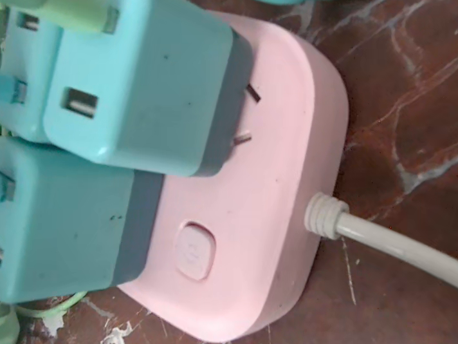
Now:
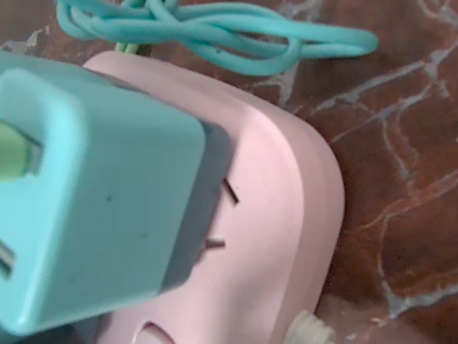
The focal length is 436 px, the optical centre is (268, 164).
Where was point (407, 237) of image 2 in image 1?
[417, 122]
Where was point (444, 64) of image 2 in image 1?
out of view
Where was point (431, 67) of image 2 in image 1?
out of view
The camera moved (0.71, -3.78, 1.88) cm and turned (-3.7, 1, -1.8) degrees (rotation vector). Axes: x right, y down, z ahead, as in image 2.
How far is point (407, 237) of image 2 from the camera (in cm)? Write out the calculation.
In image 1: (417, 122)
Lens distortion: small
Without the rotation = (417, 122) rotated by (3.7, -1, 1.8) degrees = (411, 98)
Parallax in y = 98 - 237 = -139 px
Pixels from centre = 98 - 164 = -66 px
Depth = (focal length * move down - pixels from centre * move ahead) / parallax = (436 * (-3.78) - (-66) * 1.88) / (-139) = (-1648.08 - (-124.08)) / (-139) = -1524 / (-139) = 11.0 cm
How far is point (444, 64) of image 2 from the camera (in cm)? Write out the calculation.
In image 1: out of view, so can't triangulate
Depth ~ 11.2 cm
